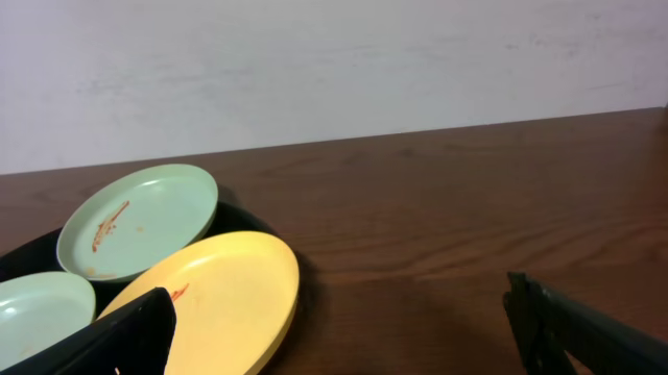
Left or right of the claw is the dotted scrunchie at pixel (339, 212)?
Dotted scrunchie not found.
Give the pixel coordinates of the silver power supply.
Not in view.
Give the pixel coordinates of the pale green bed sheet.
No pale green bed sheet visible.
